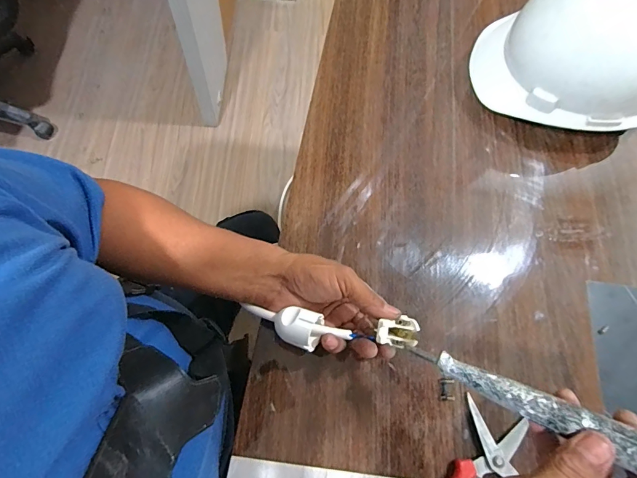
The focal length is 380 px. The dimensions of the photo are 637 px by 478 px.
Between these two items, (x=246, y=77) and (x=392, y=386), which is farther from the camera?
(x=246, y=77)

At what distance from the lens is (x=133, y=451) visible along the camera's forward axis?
0.230 m

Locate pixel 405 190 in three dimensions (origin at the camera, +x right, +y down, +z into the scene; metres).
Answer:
(0.108, -0.061, 0.495)

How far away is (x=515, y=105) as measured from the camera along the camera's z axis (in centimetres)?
53.0

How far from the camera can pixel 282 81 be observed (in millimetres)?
1475

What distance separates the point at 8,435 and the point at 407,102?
0.540 meters

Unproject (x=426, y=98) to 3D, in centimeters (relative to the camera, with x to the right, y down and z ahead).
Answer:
(14.7, -19.4, 54.8)

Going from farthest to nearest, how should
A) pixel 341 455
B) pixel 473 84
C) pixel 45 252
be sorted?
1. pixel 473 84
2. pixel 341 455
3. pixel 45 252

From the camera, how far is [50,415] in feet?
0.596

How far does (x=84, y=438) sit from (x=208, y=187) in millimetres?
1165

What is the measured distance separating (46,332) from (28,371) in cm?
2.5

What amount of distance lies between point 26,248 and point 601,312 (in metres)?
0.564

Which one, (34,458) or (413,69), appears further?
(413,69)

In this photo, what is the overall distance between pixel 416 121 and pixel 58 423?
1.664 ft

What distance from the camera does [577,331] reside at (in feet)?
1.507

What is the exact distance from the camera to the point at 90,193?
1.151 ft

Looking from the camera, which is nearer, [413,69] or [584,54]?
[584,54]

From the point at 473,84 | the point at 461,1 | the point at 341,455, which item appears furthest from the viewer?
the point at 461,1

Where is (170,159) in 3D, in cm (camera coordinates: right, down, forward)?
(-53.5, -28.6, 131.9)

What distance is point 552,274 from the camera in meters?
0.481

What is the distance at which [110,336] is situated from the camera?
0.251 meters

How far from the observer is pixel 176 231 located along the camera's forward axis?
37.2cm

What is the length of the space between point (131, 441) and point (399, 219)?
0.365 meters
